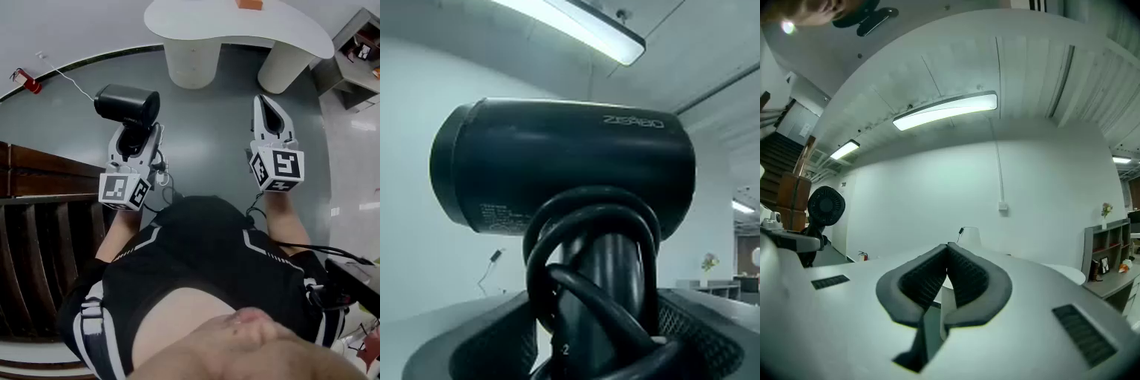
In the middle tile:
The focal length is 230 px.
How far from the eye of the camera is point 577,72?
1660 millimetres

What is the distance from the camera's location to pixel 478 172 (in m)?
0.11

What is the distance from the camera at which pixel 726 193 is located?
87.36 inches

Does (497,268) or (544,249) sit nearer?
(544,249)

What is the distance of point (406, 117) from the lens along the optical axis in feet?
3.72

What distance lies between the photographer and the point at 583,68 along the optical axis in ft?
5.55

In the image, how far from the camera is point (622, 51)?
1.12 m

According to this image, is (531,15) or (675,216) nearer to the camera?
(675,216)

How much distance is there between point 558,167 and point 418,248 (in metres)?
1.28

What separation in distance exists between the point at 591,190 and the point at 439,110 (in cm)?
143.9

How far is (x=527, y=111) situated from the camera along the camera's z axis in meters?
0.12

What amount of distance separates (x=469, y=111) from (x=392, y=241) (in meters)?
1.28

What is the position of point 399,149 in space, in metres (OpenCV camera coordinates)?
(-0.936, -0.211, 1.102)

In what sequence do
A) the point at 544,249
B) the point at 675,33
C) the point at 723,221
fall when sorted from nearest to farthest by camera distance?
the point at 544,249 → the point at 675,33 → the point at 723,221

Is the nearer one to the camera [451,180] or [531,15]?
[451,180]

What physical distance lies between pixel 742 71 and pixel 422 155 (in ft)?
7.41

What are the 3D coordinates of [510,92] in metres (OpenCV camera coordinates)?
(-0.406, -0.640, 1.413)

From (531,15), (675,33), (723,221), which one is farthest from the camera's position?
(723,221)

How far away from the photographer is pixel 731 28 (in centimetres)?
103.3

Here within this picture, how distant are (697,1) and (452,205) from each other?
5.289 feet

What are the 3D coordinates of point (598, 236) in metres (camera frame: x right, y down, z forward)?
(0.013, 0.022, 0.105)

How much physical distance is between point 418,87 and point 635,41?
1.29 metres

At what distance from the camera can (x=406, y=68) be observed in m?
1.16
